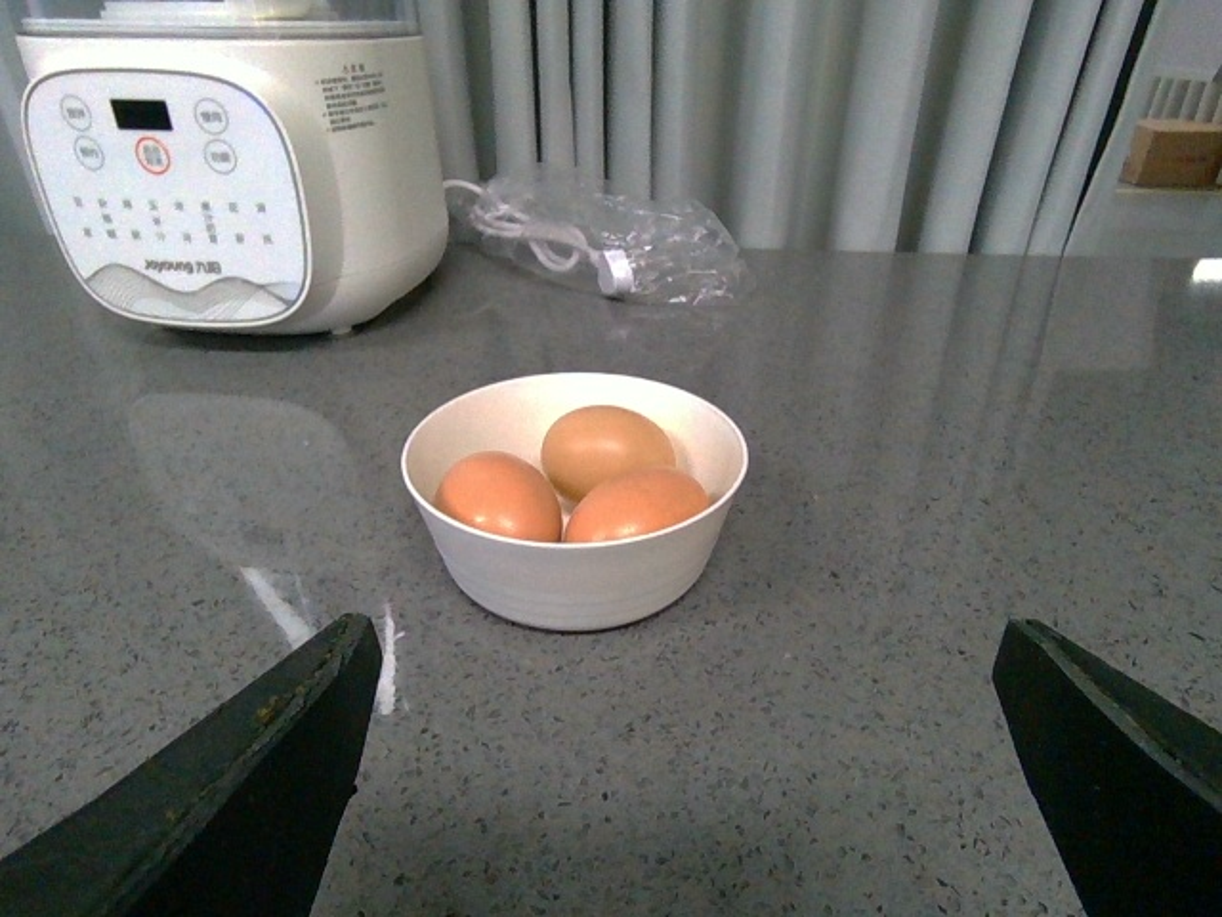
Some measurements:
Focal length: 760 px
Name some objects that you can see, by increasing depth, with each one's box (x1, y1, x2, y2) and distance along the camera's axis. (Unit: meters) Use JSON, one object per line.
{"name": "white bowl", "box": [401, 373, 748, 630], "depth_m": 0.229}
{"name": "brown egg", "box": [563, 468, 710, 543], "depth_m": 0.241}
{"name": "brown egg", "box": [433, 451, 561, 543], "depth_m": 0.248}
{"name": "brown egg", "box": [540, 405, 676, 502], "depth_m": 0.283}
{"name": "white rice cooker", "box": [17, 0, 447, 334], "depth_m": 0.385}
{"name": "white power cord", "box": [443, 180, 634, 296], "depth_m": 0.572}
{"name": "clear plastic bag", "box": [447, 166, 750, 306], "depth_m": 0.574}

